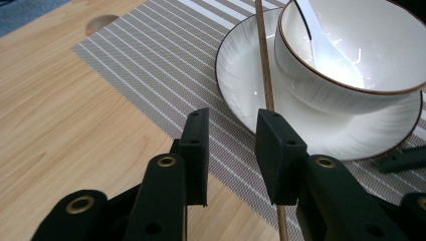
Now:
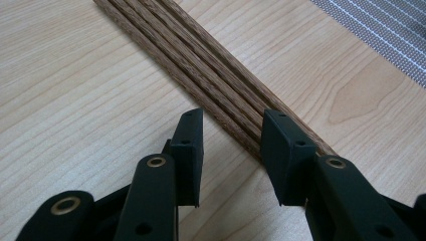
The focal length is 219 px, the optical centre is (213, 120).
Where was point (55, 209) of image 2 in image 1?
on the gripper
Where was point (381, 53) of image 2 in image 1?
out of view
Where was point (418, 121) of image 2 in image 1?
out of view
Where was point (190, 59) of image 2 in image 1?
out of view
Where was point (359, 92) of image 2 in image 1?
out of view
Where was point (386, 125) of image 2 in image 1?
out of view
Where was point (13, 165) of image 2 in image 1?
out of view
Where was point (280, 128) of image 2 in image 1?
on the gripper
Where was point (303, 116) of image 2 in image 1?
out of view
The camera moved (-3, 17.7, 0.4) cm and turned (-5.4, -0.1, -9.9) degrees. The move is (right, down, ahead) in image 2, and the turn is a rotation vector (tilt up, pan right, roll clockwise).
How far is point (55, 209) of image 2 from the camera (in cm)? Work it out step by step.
Match in image 1: it moves with the camera, so can't triangulate
Depth ≈ 5.4 cm
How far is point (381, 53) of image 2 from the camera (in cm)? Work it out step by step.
Match in image 1: out of view, so can't triangulate
Depth ≈ 14.8 cm
